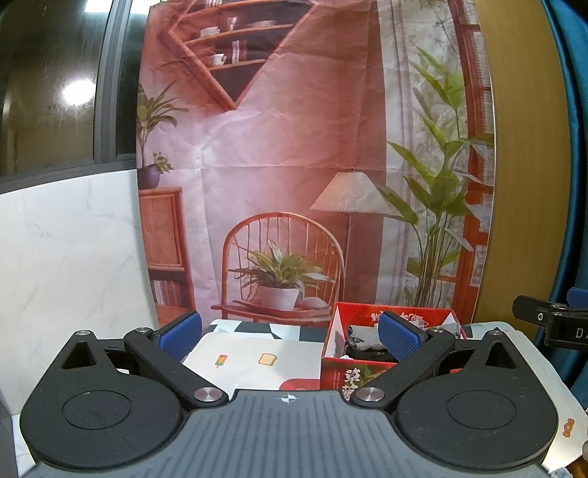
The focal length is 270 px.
Weighing the red box at (368, 368) against the wrinkly printed backdrop at (294, 147) for camera distance, the nearer is the red box.
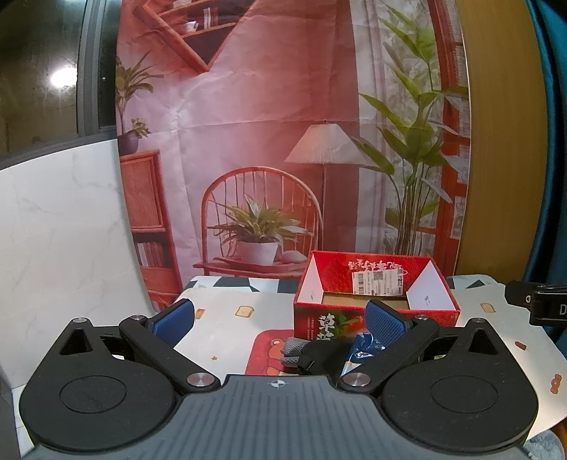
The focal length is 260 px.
Weighing the bear at (269, 354) against the tablecloth at (227, 318) for camera distance, the nearer is the bear.
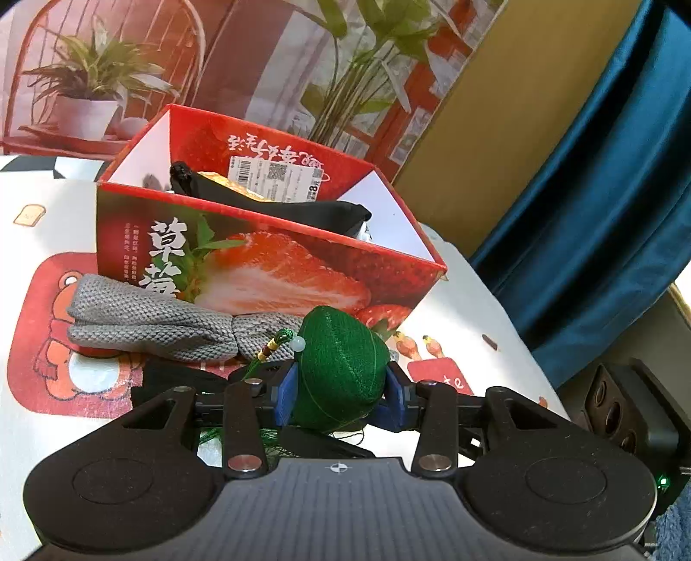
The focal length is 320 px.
Weighing the green pouch at (343, 367) against the box at (268, 268) for camera distance, the nearer is the green pouch.
